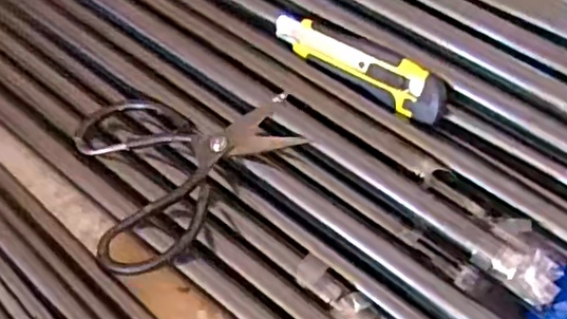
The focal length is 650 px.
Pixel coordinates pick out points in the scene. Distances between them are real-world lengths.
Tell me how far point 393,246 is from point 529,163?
4.85 inches

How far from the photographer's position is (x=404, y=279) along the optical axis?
0.474m

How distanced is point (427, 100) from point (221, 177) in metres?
0.170

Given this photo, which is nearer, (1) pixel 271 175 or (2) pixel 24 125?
(1) pixel 271 175

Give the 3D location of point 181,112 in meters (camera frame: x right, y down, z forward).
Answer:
(-0.084, -0.038, 0.529)

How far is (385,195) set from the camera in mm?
486

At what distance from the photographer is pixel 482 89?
0.511 meters

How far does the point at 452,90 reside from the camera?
512mm

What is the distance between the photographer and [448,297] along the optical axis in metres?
0.462

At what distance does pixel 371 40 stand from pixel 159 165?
0.201m

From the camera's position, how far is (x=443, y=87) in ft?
1.636

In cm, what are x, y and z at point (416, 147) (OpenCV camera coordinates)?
(10.2, -0.9, 50.0)

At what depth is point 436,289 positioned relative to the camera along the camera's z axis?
1.527 ft

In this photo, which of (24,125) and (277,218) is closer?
(277,218)

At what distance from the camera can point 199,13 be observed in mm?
593

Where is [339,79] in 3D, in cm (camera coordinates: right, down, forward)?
(4.5, -6.5, 52.7)

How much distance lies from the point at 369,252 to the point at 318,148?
88mm

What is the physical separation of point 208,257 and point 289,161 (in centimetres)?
9.7

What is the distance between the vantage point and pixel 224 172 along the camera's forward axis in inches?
20.05
